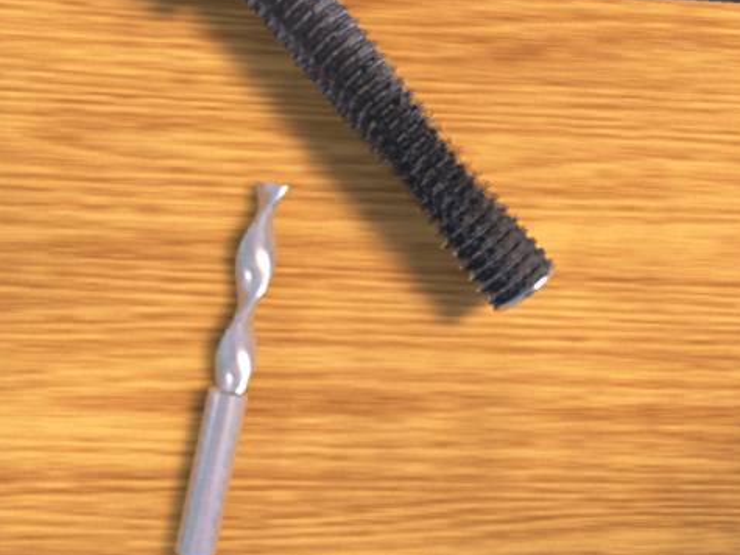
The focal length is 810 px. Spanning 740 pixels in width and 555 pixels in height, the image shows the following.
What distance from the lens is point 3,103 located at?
0.675 ft

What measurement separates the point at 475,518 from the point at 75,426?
108mm

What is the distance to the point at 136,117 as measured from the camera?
8.22 inches

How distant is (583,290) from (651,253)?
0.072 ft

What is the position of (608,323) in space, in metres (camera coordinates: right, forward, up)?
(0.065, 0.221, -0.013)

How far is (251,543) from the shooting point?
0.690 feet

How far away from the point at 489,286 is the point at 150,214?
0.089 meters

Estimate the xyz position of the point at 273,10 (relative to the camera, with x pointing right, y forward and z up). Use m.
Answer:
(-0.023, 0.191, 0.063)

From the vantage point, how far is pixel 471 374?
0.217 metres

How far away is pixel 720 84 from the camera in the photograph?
0.738ft

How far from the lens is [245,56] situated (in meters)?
0.212

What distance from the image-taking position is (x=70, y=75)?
8.16 inches

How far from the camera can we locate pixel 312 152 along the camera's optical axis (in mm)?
213
